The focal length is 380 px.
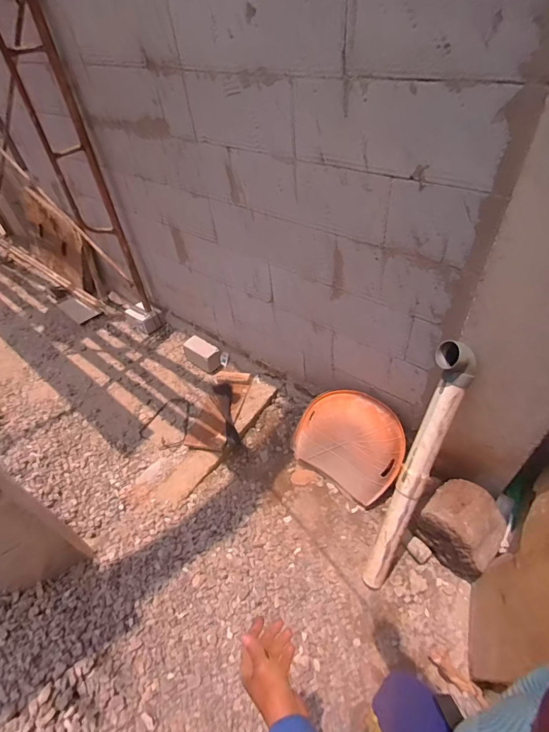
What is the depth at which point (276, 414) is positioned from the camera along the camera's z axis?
1.952m

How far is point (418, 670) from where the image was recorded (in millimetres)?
1144

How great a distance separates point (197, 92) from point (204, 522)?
5.055ft

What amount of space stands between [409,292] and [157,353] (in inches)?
66.30

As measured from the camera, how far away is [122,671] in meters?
1.003

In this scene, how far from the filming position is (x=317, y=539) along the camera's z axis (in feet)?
4.800

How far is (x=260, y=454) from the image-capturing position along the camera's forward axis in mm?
1813

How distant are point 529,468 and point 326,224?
1.070 m

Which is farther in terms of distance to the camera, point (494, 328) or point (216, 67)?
point (216, 67)

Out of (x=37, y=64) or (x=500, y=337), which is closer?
(x=500, y=337)

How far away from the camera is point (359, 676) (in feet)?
3.698

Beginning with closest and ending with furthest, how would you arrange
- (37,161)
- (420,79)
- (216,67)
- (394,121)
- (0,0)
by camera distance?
1. (420,79)
2. (394,121)
3. (216,67)
4. (0,0)
5. (37,161)

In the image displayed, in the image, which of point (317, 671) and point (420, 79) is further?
point (317, 671)

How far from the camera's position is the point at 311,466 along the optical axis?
5.380 feet

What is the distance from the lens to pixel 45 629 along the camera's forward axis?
1.016 m

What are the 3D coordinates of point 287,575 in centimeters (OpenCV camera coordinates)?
(4.6, 74.5, 133.4)

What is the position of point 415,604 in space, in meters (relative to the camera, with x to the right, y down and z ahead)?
(0.470, 0.796, 1.253)

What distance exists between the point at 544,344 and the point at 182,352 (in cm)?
186.9

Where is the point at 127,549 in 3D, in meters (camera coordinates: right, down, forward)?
(-0.534, 0.664, 1.365)

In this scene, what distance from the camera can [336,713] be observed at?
3.381 ft

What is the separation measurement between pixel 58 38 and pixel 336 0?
4.176 ft

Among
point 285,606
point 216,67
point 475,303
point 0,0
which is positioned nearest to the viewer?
point 475,303

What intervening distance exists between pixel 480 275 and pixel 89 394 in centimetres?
203.7
